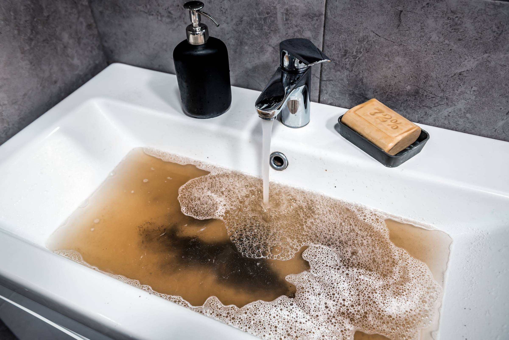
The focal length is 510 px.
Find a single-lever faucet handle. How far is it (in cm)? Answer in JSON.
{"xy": [299, 54], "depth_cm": 58.5}
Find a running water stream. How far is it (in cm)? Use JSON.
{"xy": [266, 156], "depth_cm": 66.0}
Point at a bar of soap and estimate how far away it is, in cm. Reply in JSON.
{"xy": [382, 125], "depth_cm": 63.6}
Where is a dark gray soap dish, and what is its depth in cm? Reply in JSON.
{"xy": [379, 151], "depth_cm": 63.4}
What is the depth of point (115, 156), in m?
0.765
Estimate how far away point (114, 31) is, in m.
0.795
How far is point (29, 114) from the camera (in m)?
0.732
